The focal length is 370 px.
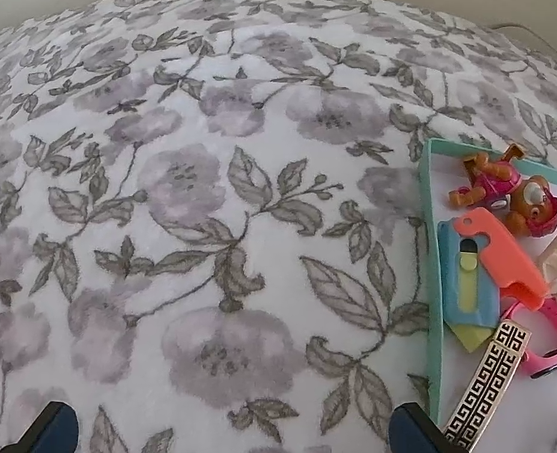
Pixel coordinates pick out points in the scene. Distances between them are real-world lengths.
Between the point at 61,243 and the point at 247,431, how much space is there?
0.185m

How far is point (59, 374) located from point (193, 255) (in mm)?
115

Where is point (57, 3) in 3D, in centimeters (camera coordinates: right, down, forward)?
(-38.8, -45.6, 52.0)

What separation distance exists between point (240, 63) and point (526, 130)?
0.275m

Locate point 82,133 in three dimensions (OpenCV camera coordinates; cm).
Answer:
(-17.5, -9.3, 29.9)

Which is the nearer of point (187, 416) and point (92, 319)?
point (187, 416)

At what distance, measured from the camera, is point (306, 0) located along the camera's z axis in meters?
0.415

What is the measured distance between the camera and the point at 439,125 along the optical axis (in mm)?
275

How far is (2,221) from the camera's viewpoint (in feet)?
0.830

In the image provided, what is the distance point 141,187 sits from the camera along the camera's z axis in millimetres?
259

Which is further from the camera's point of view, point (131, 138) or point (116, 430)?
point (131, 138)

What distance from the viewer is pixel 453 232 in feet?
0.678

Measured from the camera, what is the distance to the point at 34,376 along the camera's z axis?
7.24 inches

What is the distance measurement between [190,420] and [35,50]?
0.565 meters

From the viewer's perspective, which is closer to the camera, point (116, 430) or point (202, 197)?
point (116, 430)

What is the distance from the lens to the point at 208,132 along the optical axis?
0.936 ft

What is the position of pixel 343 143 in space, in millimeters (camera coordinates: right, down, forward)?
(50, -64, 274)

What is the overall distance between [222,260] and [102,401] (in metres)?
0.112

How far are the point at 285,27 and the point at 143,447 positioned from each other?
40.7 cm

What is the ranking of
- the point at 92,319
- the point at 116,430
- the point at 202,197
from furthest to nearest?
the point at 202,197, the point at 92,319, the point at 116,430

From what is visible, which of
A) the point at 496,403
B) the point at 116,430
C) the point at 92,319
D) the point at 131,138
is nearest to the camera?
the point at 496,403

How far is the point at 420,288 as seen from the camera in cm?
21.1

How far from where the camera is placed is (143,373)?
0.187 metres
